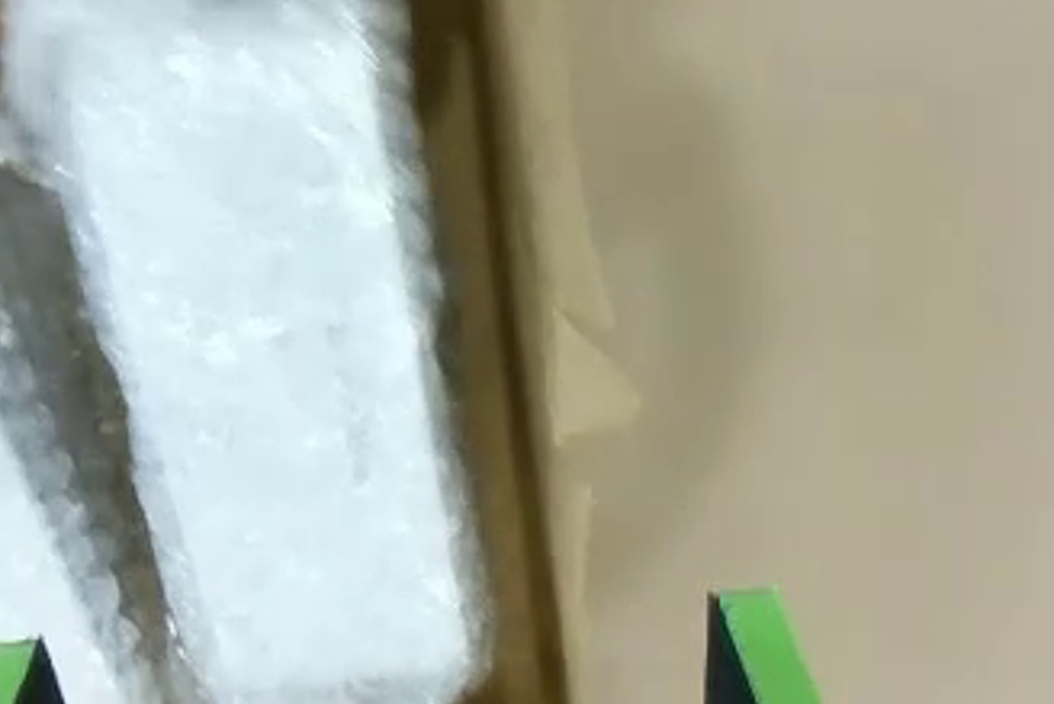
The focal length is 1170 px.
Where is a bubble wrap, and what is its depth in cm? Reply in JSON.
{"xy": [207, 40], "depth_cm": 17.3}
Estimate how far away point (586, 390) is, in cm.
19.1
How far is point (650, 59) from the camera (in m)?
0.241
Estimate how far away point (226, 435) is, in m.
0.195
